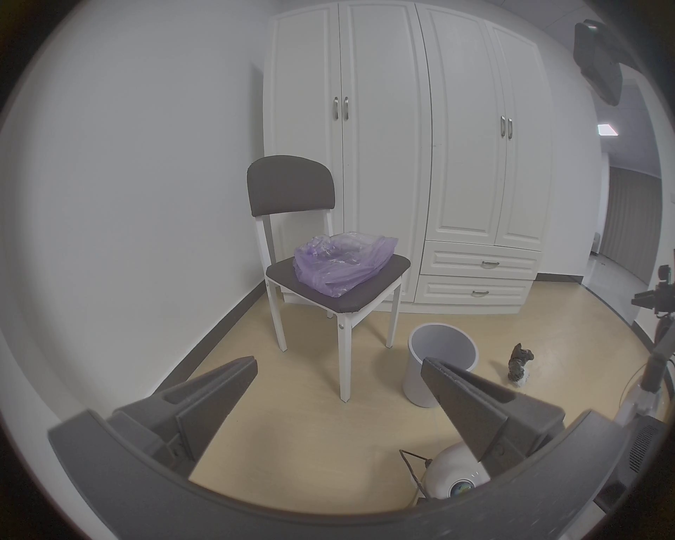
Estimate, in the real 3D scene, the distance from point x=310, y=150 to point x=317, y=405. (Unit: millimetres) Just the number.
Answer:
1052
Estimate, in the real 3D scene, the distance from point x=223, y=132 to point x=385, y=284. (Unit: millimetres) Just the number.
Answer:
1079
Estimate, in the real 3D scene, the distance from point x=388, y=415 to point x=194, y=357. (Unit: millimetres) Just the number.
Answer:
831
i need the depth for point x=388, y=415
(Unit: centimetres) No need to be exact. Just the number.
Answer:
50
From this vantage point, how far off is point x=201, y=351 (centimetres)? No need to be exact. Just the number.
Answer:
69
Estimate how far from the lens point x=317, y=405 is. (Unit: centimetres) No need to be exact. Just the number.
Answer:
55
